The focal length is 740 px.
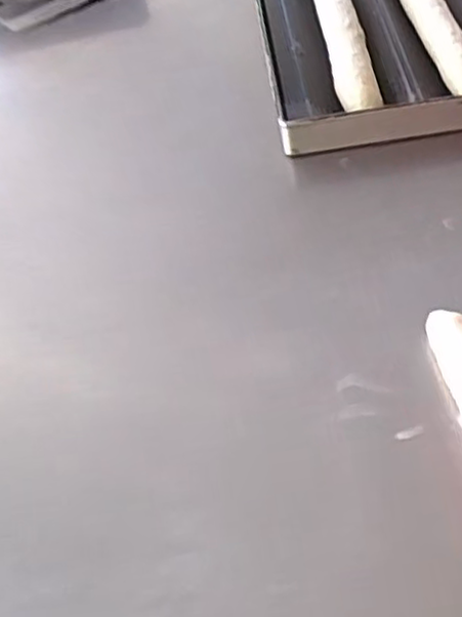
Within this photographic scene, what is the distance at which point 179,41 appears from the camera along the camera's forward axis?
0.742 m

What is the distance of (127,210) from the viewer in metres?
0.571

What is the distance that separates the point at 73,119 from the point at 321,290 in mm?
304

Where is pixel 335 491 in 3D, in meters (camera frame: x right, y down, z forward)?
(0.056, 0.095, 0.396)

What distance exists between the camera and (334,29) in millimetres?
643

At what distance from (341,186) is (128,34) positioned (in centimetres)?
33.0

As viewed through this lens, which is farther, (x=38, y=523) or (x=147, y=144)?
(x=147, y=144)

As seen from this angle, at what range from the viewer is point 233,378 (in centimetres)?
45.6

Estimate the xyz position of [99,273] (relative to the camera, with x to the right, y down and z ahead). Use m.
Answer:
(-0.090, -0.026, 0.528)

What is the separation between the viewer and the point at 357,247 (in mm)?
508

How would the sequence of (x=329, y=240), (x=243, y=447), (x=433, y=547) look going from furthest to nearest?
(x=329, y=240) > (x=243, y=447) > (x=433, y=547)

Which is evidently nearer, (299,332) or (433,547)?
(433,547)

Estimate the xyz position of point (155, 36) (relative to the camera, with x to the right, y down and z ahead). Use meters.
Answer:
(-0.077, -0.279, 0.742)

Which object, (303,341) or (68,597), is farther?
(303,341)

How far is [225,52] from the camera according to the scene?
28.55 inches

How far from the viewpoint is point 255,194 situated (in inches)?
22.30

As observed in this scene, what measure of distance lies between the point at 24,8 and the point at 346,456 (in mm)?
650

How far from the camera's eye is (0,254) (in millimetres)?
564

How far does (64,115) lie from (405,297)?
14.39 inches

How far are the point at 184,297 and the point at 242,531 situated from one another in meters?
0.166

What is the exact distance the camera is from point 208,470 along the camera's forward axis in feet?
1.375

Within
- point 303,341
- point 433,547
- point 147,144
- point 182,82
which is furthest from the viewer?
point 182,82

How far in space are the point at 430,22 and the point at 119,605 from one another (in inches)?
20.67
